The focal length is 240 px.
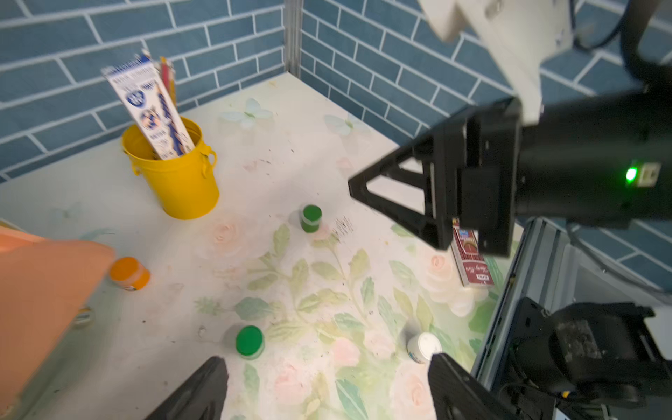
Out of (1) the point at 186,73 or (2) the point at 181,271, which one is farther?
(1) the point at 186,73

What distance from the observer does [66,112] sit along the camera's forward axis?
1.297 ft

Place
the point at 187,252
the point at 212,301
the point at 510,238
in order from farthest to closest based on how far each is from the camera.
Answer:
the point at 187,252 → the point at 212,301 → the point at 510,238

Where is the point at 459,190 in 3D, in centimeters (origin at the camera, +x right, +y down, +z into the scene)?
(6.8, -1.7, 12.2)

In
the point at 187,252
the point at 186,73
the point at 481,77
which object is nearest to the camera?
the point at 187,252

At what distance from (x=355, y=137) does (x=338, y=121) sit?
0.063 metres

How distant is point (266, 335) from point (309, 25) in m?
0.720

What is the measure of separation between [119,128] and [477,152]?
2.017 ft

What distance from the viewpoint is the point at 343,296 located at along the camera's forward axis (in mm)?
361

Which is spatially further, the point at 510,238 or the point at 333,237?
the point at 333,237

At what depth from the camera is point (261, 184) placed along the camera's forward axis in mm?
449

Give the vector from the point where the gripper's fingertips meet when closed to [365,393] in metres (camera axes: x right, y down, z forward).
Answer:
(0.048, 0.152, 0.206)

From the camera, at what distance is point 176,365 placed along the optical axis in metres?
0.286

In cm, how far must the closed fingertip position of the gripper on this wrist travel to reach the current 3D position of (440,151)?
10.5

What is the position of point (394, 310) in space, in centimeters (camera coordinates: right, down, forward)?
(10.3, 12.4, 36.3)

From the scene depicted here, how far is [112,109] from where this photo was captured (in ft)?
1.443

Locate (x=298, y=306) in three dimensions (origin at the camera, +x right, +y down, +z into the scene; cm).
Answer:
(-4.4, 11.2, 34.4)

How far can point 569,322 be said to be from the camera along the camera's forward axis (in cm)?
26.8

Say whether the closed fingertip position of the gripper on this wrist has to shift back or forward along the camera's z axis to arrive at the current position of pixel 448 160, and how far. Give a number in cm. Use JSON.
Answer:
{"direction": "forward", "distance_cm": 2.2}

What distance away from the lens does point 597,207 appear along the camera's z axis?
0.342 ft

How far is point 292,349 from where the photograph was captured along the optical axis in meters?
0.314

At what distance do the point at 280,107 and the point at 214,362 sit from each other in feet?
1.950

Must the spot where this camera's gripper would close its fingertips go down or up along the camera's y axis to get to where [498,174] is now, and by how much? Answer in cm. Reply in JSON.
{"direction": "up", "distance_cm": 7.3}

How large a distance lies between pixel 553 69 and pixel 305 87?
1.718 ft

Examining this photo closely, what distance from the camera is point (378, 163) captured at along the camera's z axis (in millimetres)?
167

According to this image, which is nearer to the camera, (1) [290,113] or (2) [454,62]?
(2) [454,62]

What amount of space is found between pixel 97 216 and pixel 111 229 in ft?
0.118
